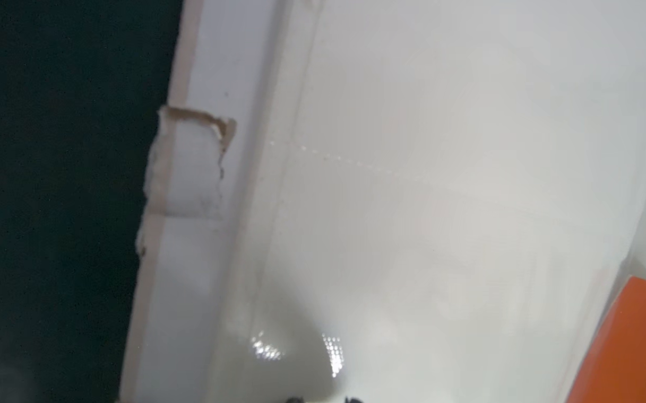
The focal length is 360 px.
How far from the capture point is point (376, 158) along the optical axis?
0.285ft

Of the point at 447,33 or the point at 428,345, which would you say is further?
the point at 428,345

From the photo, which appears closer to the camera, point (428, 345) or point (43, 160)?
point (43, 160)

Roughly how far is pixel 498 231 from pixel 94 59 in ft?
0.359

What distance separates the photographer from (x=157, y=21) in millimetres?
67

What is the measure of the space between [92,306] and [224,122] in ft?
0.143

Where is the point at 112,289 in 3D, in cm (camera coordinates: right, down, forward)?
(-4.3, 1.7, 7.2)

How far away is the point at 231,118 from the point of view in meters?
0.073

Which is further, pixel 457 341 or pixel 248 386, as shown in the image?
pixel 457 341

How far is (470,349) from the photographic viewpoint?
4.58 inches

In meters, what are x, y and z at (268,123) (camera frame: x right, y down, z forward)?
(-0.011, -0.015, 0.076)

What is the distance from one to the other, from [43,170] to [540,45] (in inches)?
4.78

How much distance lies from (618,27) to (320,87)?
0.105m

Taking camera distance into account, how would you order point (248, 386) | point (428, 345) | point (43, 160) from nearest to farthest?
point (43, 160) < point (248, 386) < point (428, 345)

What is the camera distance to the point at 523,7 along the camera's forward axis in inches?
3.75

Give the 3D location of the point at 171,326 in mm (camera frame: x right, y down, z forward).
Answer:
(-32, 25, 75)

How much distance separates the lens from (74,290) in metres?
0.070

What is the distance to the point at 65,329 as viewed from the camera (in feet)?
0.230

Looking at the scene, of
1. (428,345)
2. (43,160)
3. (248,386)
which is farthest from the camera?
(428,345)

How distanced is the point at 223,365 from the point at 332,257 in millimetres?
35

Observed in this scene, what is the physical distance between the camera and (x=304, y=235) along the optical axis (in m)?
0.084

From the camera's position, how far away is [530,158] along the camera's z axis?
0.108 meters

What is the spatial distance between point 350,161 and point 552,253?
8.8cm
